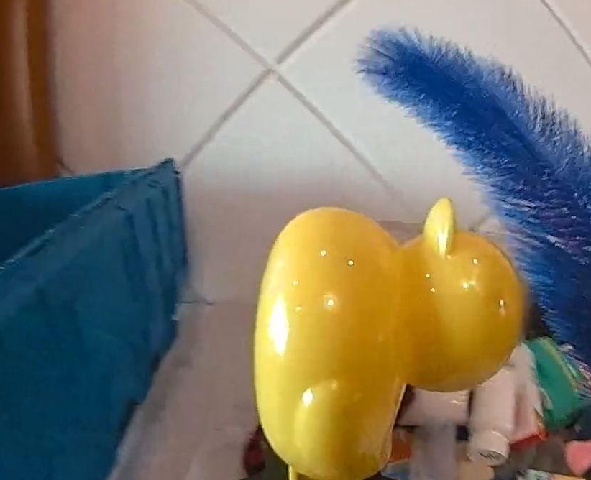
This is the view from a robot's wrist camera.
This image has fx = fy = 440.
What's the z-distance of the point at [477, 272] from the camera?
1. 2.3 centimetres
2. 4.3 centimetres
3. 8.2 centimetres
3

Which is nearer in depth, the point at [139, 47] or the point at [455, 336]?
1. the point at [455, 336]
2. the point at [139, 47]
1

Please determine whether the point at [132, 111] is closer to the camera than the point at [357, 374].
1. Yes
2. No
2

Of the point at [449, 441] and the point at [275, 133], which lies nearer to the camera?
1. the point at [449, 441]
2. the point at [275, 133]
1

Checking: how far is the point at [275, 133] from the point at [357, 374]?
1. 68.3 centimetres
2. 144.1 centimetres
1

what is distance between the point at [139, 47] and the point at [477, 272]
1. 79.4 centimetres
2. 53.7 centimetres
1

